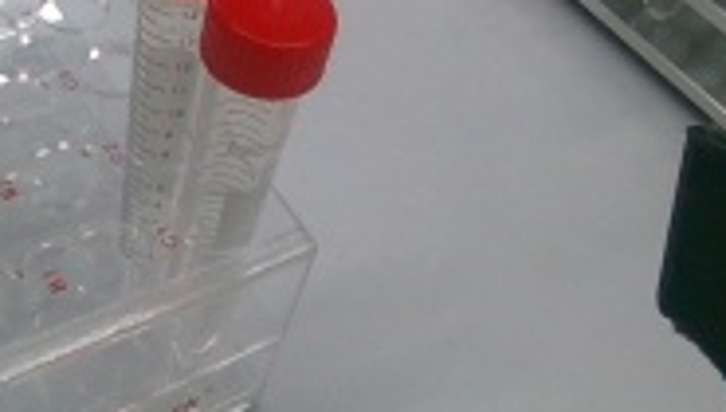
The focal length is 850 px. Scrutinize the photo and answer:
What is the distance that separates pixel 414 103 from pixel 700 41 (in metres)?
0.113

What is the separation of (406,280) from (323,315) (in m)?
0.030

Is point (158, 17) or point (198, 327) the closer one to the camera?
point (158, 17)

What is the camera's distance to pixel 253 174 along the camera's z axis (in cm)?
15.4

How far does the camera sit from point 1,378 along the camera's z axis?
0.140m

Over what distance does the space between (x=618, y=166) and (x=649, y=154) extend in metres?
0.017

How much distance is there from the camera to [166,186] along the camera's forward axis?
0.175m

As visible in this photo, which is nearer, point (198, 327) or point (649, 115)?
point (198, 327)

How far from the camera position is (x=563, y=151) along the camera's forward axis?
32.2 cm

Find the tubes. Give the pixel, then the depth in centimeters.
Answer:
(225, 107), 13.8 centimeters

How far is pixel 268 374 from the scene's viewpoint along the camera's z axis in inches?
8.49

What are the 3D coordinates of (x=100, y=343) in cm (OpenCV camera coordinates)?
(-4.8, 2.5, 15.2)

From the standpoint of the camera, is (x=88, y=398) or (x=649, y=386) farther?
(x=649, y=386)

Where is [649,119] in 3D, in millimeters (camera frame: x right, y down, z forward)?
(107, -34, 345)

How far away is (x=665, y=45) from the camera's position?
13.75 inches

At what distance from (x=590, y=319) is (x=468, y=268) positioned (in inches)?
1.54

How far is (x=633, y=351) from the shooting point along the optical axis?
0.891ft

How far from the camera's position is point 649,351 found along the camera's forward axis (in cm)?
27.3
